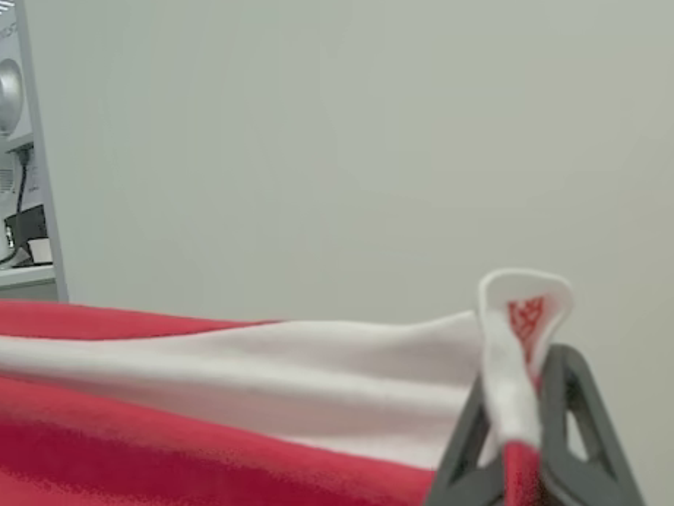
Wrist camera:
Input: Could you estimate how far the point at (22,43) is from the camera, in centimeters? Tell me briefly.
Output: From the viewpoint of this photo, the point at (22,43) is 111.0 centimeters away.
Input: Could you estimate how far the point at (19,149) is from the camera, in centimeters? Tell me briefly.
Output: From the viewpoint of this photo, the point at (19,149) is 150.6 centimeters away.
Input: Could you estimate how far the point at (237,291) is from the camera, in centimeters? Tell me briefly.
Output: From the viewpoint of this photo, the point at (237,291) is 91.7 centimeters away.
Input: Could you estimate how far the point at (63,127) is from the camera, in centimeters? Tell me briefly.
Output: From the viewpoint of this photo, the point at (63,127) is 108.2 centimeters away.
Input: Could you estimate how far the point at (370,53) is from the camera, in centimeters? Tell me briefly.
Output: From the viewpoint of this photo, the point at (370,53) is 76.9 centimeters away.
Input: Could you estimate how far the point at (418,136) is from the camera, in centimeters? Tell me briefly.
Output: From the viewpoint of this photo, the point at (418,136) is 74.2 centimeters away.
